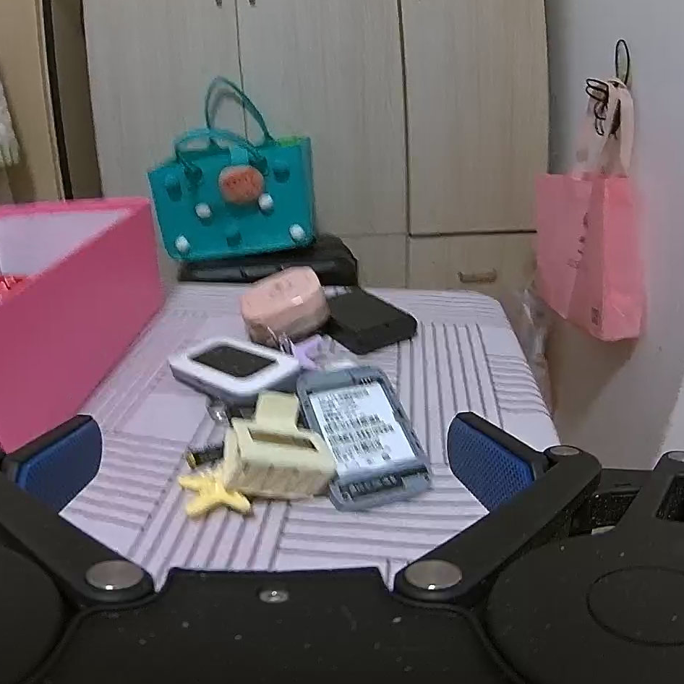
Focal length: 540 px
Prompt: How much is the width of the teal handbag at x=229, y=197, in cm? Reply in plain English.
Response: 32cm wide.

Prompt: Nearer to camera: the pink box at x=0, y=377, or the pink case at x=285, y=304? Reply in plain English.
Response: The pink box.

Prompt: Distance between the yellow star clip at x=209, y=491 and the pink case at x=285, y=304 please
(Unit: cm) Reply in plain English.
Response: 20cm

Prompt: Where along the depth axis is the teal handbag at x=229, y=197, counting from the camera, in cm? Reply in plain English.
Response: Maybe 100cm.

